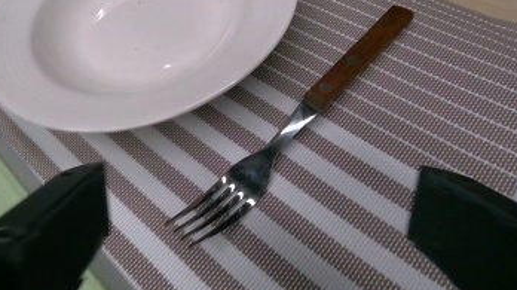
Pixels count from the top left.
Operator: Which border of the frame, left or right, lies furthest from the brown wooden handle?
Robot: left
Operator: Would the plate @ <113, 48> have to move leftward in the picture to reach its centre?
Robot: no
